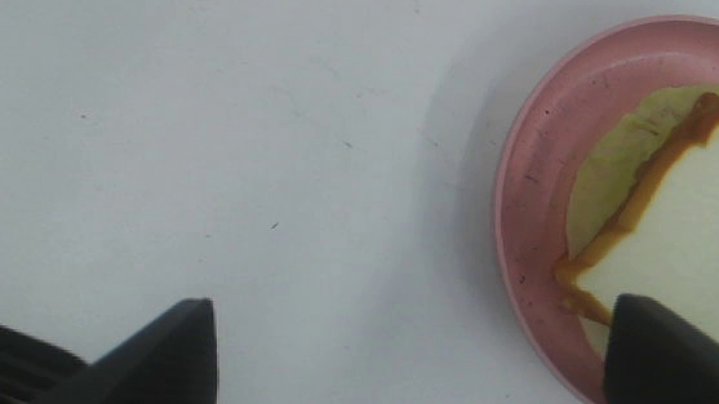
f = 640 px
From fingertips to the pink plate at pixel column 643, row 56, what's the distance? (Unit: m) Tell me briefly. Measured from the fingertips, the pink plate at pixel column 643, row 56 is 0.276 metres away.
